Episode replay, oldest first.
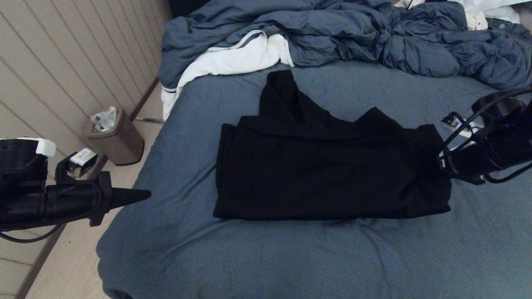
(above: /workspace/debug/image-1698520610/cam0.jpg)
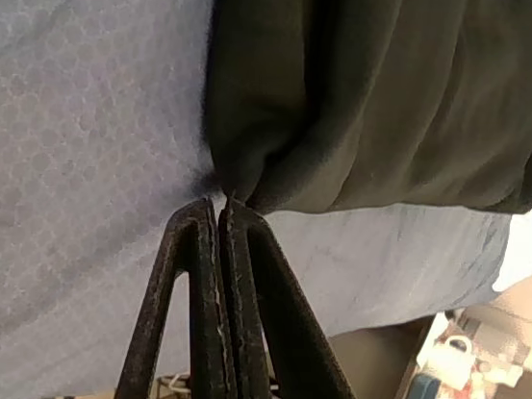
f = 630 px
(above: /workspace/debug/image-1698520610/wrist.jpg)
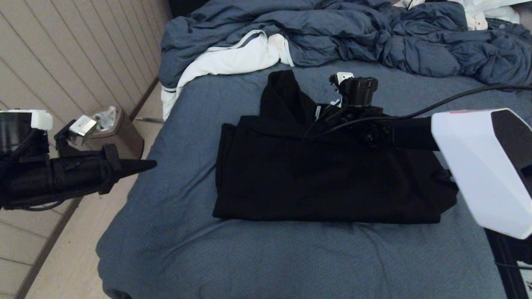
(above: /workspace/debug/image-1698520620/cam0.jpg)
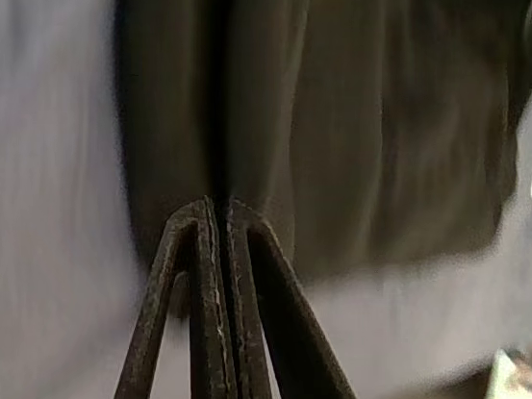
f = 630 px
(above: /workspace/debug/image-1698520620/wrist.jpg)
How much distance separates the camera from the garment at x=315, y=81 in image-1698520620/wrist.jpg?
Estimated at 36.6 centimetres.
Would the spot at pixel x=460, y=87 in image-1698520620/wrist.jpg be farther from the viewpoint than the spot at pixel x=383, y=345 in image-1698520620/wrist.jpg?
No.
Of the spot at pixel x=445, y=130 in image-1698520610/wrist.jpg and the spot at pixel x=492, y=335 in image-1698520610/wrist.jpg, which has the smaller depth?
Going with the spot at pixel x=445, y=130 in image-1698520610/wrist.jpg.
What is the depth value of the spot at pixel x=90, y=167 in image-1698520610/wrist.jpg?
Somewhere near 22.0 centimetres.
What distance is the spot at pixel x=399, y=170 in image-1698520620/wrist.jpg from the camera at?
Close to 44.0 centimetres.
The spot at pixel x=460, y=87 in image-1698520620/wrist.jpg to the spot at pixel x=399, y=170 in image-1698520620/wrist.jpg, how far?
10.8 centimetres or so.
